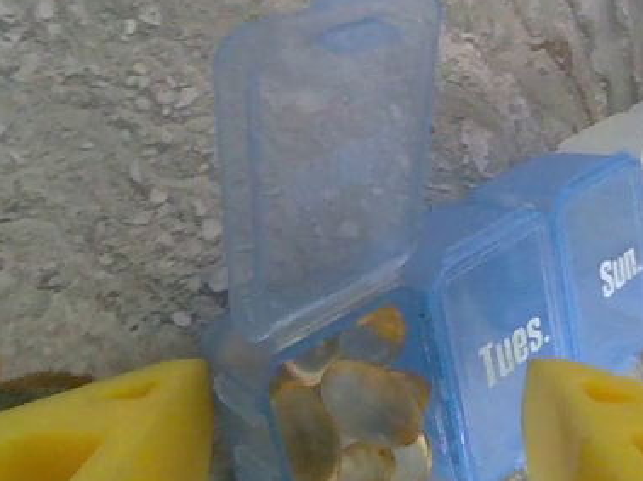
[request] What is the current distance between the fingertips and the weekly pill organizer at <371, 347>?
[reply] The distance separating the weekly pill organizer at <371, 347> from the fingertips is 0.007 m.
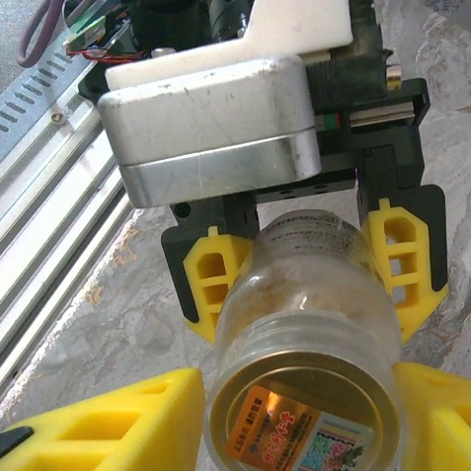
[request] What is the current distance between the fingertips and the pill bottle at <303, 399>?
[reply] The distance separating the pill bottle at <303, 399> from the fingertips is 0.021 m.
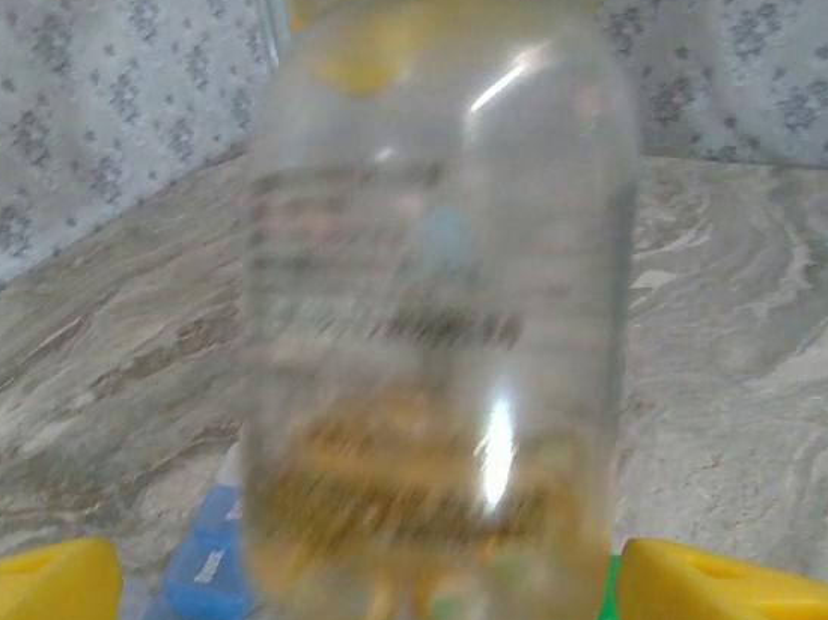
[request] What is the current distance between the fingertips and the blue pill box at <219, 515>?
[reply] The distance separating the blue pill box at <219, 515> from the fingertips is 0.199 m.
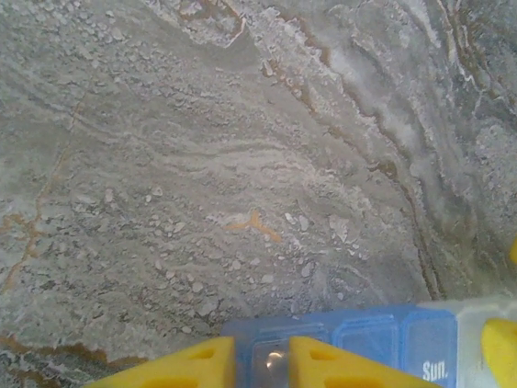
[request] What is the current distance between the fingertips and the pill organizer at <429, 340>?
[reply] The distance separating the pill organizer at <429, 340> from the fingertips is 0.065 m.
